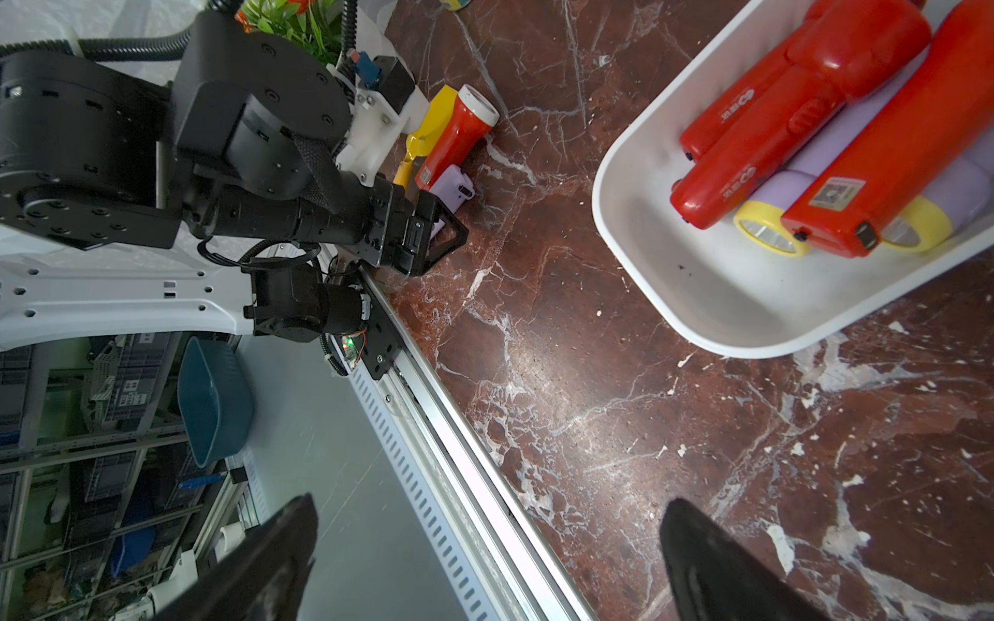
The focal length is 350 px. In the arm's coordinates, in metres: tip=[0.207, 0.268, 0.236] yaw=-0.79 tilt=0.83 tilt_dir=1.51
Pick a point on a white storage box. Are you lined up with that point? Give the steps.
White storage box: pixel (750, 302)
Where the gripper would land, going straight down: (656, 409)
Offset right in the picture: about 0.065 m
Offset up in the picture: about 0.075 m
Picture right, in the arm's axes = (cos(yaw), sin(yaw)) = (cos(-0.79), sin(-0.79)) = (0.704, -0.710)
Picture up, in the arm's axes = (-sin(yaw), cos(yaw)) = (0.710, 0.704)
Move = offset right * picture right + offset up * picture up = 0.065 * (0.704, -0.710) + 0.075 * (0.710, 0.704) = (0.099, 0.007) m
New position = tip + move = (0.207, 0.268) + (0.099, 0.007) = (0.306, 0.275) m
Length of the move = sqrt(0.099^2 + 0.007^2) = 0.099 m
Lined up (within 0.02 m)? 0.099 >= 0.02, so no
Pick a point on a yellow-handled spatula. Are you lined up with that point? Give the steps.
Yellow-handled spatula: pixel (443, 102)
Where the gripper would land, going straight down: (656, 409)
Offset right in the picture: about -0.218 m
Offset up in the picture: about 0.326 m
Picture right, in the arm's axes = (cos(yaw), sin(yaw)) = (cos(-0.79), sin(-0.79)) = (0.704, -0.710)
Picture up, in the arm's axes = (-sin(yaw), cos(yaw)) = (0.710, 0.704)
Move = offset right * picture right + offset up * picture up = -0.218 * (0.704, -0.710) + 0.326 * (0.710, 0.704) = (0.078, 0.384) m
New position = tip + move = (0.207, 0.268) + (0.078, 0.384) = (0.285, 0.652) m
Length of the move = sqrt(0.078^2 + 0.384^2) = 0.392 m
Lined up (within 0.02 m)? 0.392 >= 0.02, so no
